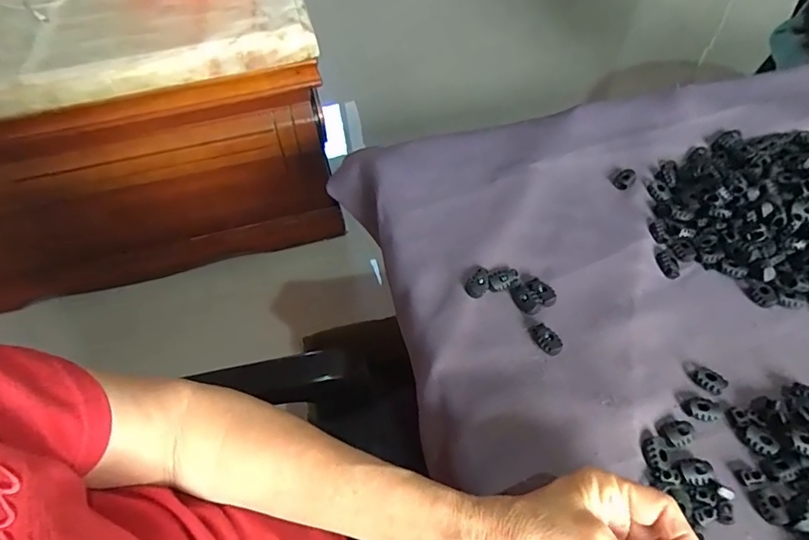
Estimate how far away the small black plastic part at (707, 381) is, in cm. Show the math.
Edges: (687, 370), (722, 394)
True span: about 3.1 cm
Apparent span = sqrt((722 - 687)^2 + (394 - 370)^2) = 42 px
Focal length: about 510 px
Distance = focal length * true span / apparent span = 510 * 3.1 / 42 = 37.6 cm
